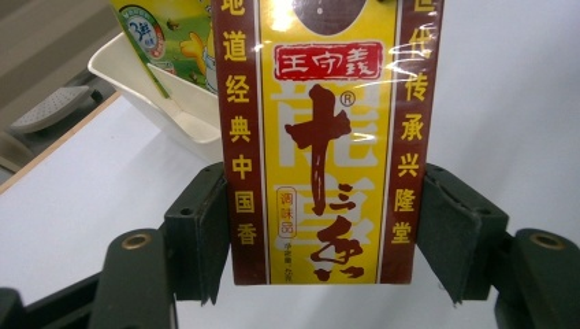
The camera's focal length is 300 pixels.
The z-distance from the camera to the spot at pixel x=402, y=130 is 7.7 centimetres.
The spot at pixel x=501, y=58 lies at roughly 24.5 centimetres from the camera.
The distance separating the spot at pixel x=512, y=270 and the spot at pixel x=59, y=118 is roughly 192.5 centimetres.
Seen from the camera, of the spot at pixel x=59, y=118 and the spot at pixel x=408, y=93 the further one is the spot at pixel x=59, y=118.
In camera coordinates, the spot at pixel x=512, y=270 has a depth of 6.2 centimetres.
